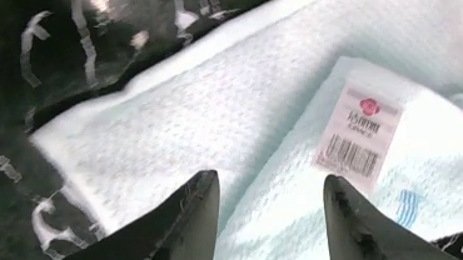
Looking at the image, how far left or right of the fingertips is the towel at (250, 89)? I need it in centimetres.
left by 1.1 centimetres
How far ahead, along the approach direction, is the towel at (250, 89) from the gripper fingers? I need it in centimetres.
about 7.6 centimetres
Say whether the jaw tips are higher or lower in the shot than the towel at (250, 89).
lower
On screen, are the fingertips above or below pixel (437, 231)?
above
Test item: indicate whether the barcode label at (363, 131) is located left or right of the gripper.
right
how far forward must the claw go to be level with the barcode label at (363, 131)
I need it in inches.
about 2.8 inches
